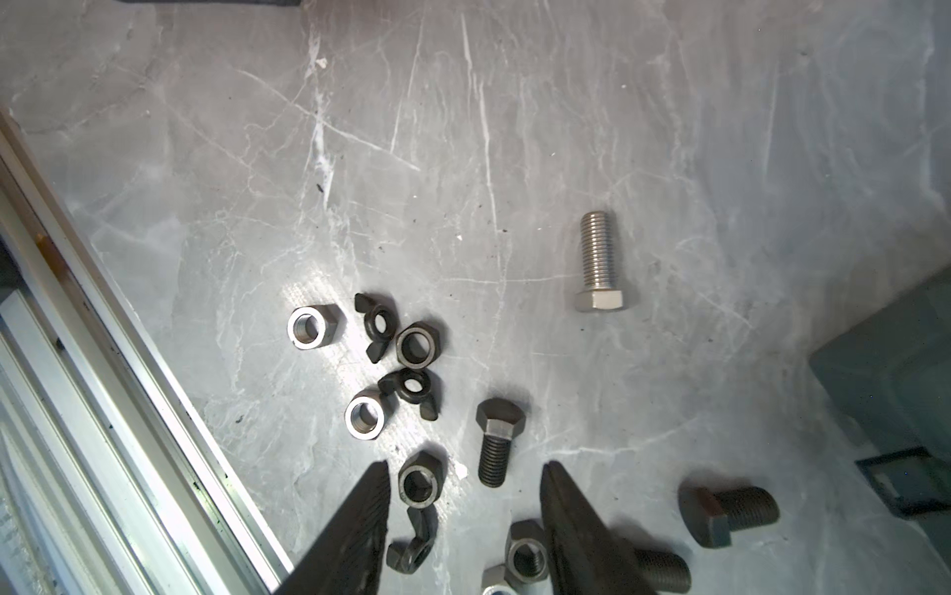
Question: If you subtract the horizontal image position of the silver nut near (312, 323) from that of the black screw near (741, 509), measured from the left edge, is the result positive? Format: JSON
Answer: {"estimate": "yes"}

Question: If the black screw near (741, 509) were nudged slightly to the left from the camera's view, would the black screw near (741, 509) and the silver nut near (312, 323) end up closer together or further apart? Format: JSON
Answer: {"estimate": "closer together"}

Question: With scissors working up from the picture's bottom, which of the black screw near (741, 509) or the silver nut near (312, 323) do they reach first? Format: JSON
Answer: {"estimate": "the black screw"}

